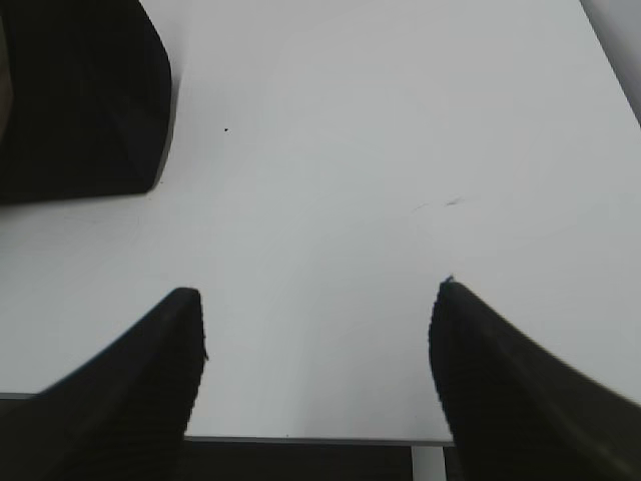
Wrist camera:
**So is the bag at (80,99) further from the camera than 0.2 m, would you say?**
yep

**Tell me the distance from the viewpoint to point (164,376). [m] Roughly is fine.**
Estimated at 0.09 m.

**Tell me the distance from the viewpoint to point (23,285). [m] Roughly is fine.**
Close to 0.37 m.

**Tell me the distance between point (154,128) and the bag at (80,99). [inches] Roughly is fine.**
Estimated: 3 in.

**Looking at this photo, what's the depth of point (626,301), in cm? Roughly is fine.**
Close to 32 cm.

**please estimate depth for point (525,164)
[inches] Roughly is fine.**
16 in, roughly.

